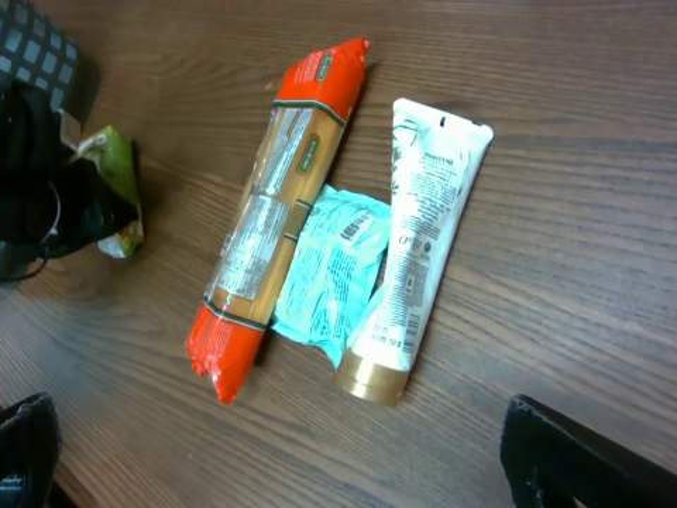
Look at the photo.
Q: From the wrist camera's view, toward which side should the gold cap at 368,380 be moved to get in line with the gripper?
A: left
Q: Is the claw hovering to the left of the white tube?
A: yes
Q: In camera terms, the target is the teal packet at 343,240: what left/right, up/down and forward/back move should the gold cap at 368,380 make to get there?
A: left 1.0 centimeters, then up 9.4 centimeters, then forward 4.5 centimeters
